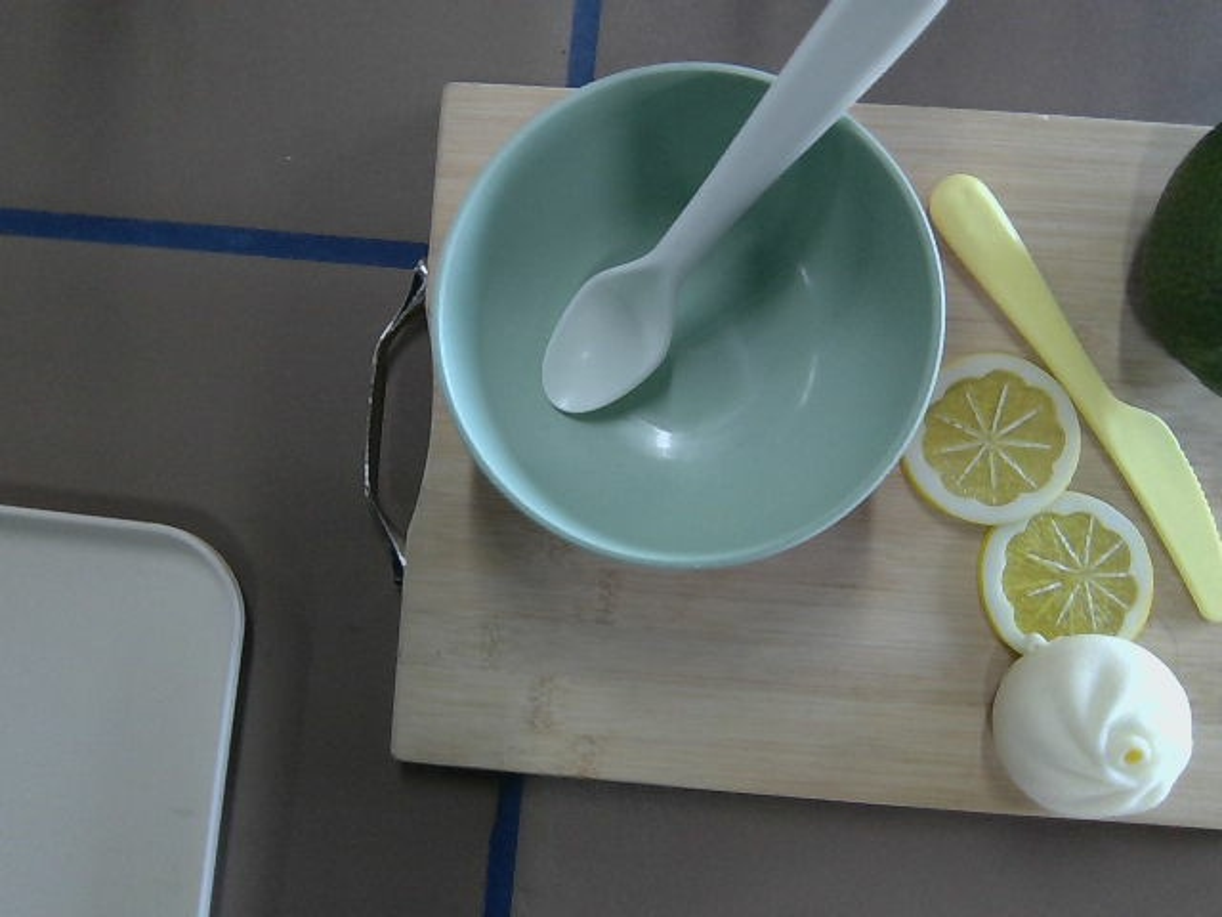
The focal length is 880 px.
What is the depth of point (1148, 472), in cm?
29.9
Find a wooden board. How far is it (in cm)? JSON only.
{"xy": [829, 669], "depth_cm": 30.2}
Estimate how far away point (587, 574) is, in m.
0.305
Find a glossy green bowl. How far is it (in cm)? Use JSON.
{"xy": [783, 405], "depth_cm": 27.3}
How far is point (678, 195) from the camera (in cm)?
27.5
